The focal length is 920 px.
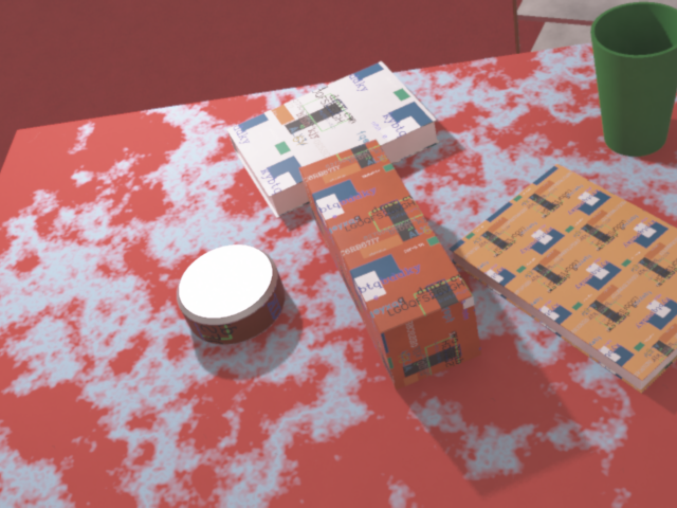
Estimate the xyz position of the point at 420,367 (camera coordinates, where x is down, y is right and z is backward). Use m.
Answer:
(0.084, 0.061, -0.677)

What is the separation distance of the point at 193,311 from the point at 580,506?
329 mm

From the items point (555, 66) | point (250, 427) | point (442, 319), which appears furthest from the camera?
point (555, 66)

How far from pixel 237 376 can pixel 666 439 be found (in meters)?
0.323

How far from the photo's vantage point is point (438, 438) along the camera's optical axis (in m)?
0.650

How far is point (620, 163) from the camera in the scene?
0.801 metres

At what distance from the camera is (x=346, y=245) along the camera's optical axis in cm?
70.0

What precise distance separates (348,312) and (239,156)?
0.799 ft

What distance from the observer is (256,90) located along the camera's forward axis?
8.206ft

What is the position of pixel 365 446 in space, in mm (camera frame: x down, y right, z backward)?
(138, 19, -659)

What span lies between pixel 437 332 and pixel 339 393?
0.309 feet

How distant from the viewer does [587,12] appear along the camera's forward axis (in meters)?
1.893

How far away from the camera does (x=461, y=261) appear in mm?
750

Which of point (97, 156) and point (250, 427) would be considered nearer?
point (250, 427)

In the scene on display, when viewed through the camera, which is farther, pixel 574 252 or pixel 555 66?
pixel 555 66

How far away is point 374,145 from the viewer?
774 millimetres

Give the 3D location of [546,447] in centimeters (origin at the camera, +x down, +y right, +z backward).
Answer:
(13.3, 14.3, -62.8)

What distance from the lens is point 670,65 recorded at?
724mm

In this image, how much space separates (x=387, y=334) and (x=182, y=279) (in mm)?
206

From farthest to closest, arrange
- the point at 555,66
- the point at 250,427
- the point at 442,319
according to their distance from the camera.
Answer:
the point at 555,66
the point at 250,427
the point at 442,319

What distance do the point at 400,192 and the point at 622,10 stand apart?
0.249 metres

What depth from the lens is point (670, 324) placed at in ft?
2.154

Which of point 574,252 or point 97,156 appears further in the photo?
point 97,156
